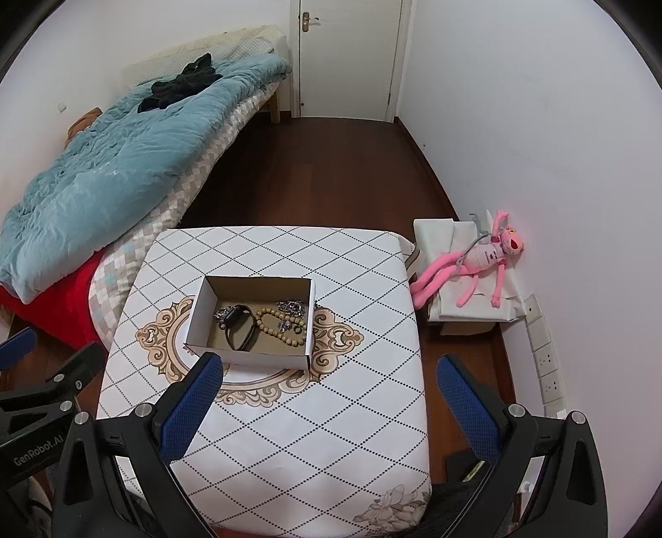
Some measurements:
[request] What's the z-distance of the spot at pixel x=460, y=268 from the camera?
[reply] 0.787 meters.
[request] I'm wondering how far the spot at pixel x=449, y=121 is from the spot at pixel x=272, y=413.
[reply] 1.465 meters.
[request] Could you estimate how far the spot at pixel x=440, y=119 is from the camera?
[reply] 1.215 meters.
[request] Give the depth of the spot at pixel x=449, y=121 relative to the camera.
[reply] 1.113 meters.
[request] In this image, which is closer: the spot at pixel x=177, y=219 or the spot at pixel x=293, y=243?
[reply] The spot at pixel x=293, y=243.
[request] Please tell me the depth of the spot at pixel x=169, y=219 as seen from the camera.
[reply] 0.573 meters.
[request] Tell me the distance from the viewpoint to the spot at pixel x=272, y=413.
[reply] 0.316 meters.
